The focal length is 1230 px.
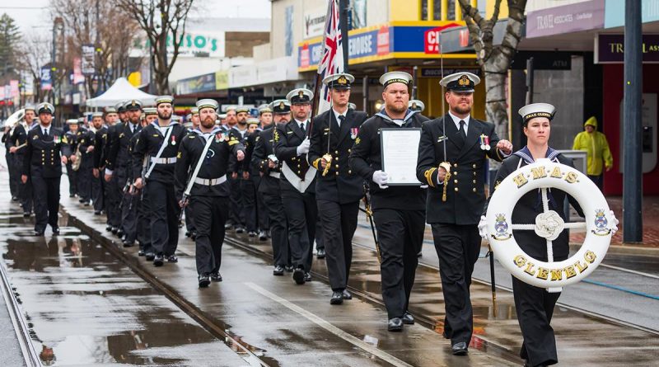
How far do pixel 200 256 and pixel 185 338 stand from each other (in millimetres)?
3351

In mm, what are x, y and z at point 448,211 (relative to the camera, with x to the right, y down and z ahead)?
(903, 213, 9359)

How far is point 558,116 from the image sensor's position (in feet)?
94.3

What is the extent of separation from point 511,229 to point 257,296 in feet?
15.5

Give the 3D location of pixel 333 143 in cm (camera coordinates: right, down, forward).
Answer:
(4, -38, 1174)

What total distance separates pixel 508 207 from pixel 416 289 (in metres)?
4.84

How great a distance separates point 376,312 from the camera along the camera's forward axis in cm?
1120

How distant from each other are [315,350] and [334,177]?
2.73 meters

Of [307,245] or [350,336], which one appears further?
[307,245]

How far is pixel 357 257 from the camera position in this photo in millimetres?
16047

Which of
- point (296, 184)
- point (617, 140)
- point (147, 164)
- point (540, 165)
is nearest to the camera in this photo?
point (540, 165)

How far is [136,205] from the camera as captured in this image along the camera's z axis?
17.6 meters

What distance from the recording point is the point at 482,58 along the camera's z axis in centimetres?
1944

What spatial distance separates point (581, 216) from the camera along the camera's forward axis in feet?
27.3

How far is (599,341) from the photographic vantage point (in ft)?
31.5

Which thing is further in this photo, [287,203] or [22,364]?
[287,203]

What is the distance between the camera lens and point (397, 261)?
10.2 meters

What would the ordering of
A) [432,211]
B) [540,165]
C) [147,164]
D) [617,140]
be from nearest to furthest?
[540,165]
[432,211]
[147,164]
[617,140]

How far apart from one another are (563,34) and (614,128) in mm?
5277

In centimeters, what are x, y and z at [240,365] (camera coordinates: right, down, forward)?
(-63, 129, 874)

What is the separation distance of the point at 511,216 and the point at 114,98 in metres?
32.2

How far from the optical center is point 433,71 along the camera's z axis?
112 feet
